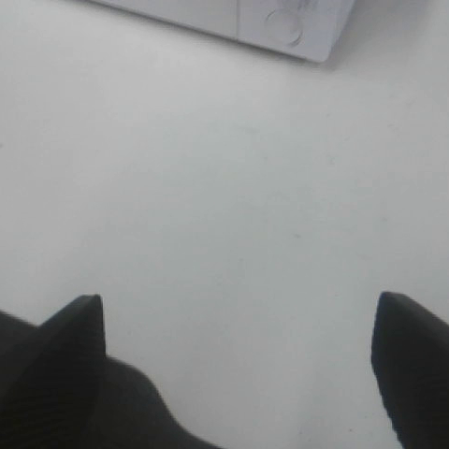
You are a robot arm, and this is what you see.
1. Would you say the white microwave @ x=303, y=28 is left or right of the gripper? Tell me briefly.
I'd say right.
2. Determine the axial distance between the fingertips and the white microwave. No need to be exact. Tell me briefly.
Roughly 37cm.
